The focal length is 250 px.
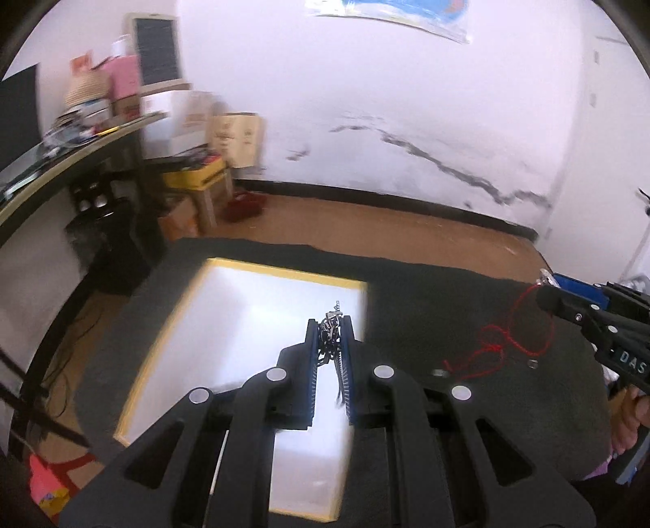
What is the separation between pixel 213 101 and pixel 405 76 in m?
1.221

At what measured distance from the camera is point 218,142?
134.2cm

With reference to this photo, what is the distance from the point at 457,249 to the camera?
140.7cm

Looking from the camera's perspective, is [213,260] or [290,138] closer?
[213,260]

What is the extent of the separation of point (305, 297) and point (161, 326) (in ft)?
0.930

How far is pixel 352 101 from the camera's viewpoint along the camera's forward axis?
1254mm

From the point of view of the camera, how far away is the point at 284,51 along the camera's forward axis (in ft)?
3.482

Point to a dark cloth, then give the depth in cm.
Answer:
[447, 305], 47.8 cm

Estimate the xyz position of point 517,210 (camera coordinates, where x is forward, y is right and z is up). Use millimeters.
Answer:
(1498, 1504, 413)

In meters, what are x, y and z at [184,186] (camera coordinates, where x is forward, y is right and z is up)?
(1.128, -0.756, 0.408)

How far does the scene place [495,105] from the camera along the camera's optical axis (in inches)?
42.21

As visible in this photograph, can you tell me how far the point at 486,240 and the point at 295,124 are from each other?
1533 millimetres

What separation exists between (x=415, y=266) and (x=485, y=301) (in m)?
0.194

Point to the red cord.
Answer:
(520, 325)

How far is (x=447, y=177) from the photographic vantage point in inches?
58.01

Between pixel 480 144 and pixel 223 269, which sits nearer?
pixel 223 269

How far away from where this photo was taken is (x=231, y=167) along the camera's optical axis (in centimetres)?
139.2

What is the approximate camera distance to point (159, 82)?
931mm

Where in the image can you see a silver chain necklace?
[330,331]

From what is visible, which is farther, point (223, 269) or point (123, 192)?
point (123, 192)
